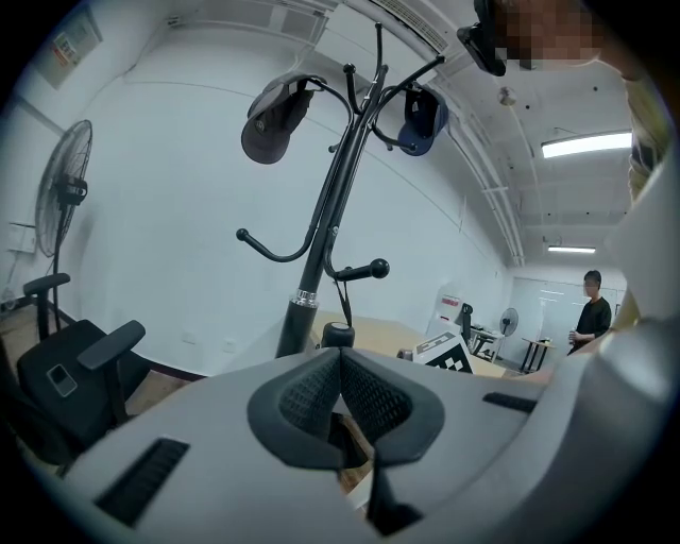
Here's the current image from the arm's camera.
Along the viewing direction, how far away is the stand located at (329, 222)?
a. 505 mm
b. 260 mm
b

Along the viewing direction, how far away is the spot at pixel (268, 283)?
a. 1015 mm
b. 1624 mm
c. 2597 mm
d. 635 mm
a

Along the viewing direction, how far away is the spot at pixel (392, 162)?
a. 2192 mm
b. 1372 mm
b

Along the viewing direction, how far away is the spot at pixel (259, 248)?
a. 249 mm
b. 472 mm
a

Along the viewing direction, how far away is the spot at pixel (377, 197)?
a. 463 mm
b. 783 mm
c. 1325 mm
c

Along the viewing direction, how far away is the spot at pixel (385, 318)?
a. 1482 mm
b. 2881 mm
a

